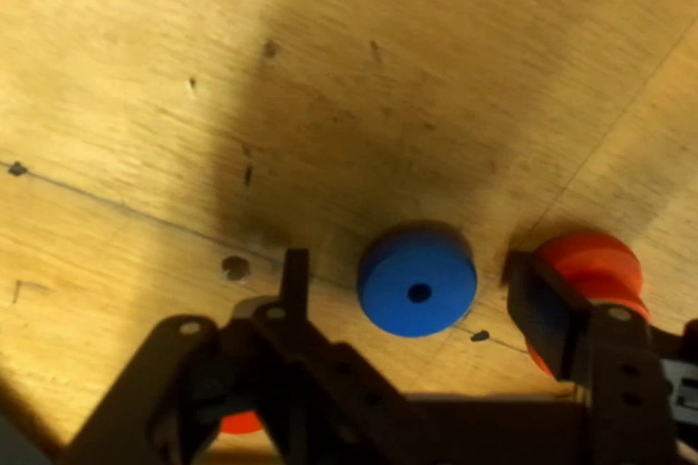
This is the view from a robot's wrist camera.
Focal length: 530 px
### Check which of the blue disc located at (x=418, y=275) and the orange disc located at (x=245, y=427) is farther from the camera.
the orange disc

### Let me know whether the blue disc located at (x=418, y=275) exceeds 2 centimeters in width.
yes

